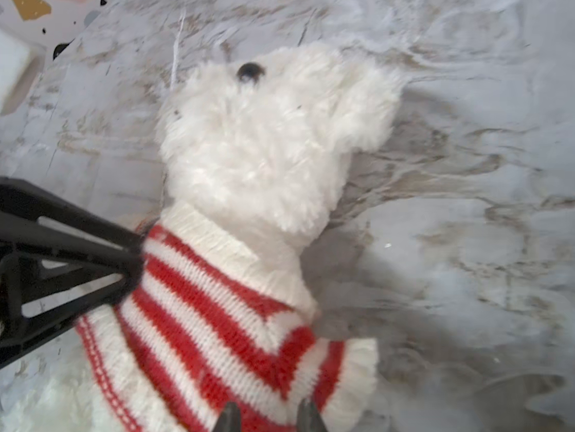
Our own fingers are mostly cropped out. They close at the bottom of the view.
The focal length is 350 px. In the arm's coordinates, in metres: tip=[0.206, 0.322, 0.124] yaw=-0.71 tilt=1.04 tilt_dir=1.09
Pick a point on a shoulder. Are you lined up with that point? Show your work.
Shoulder: at (168, 264)
Going straight down, the gripper lands at: (290, 421)
Error right in the image ≈ -0.052 m
Error up in the image ≈ 0.059 m
Image right, in the arm's axes = (cos(yaw), sin(yaw)) = (cos(-0.71), sin(-0.71)) = (0.758, -0.652)
Image up, in the arm's axes = (-sin(yaw), cos(yaw)) = (0.652, 0.758)
Move = error right * image right + error up * image up = -0.052 * (0.758, -0.652) + 0.059 * (0.652, 0.758) = (-0.001, 0.079) m
Target = tip + move = (0.206, 0.322) + (-0.001, 0.079) = (0.205, 0.401) m
Length of the move = sqrt((-0.001)^2 + 0.079^2) = 0.079 m
Lined up (within 0.02 m)? 0.079 >= 0.02, so no
